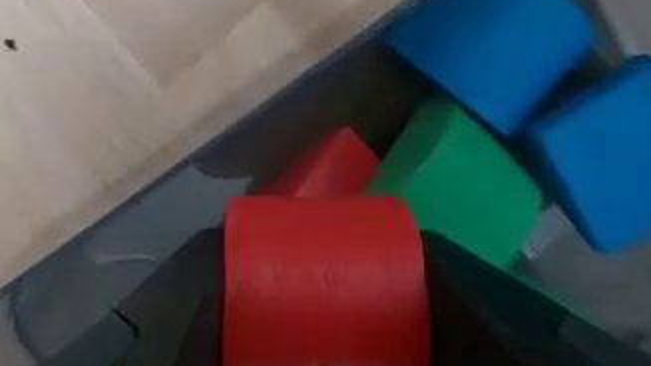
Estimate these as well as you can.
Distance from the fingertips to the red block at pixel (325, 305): 2.0 centimeters.
